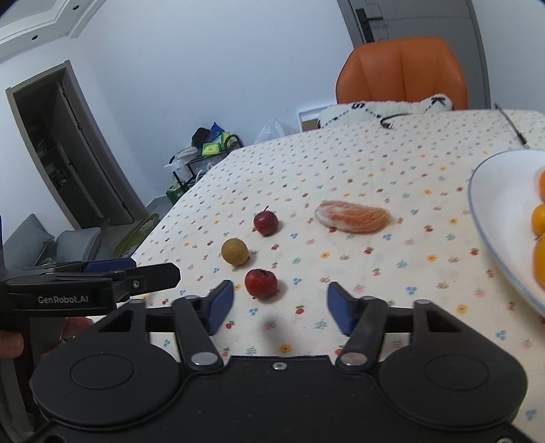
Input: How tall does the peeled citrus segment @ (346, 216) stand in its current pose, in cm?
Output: 2.2
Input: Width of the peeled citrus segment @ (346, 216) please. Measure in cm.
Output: 2.6
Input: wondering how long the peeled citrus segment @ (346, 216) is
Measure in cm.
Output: 7.0
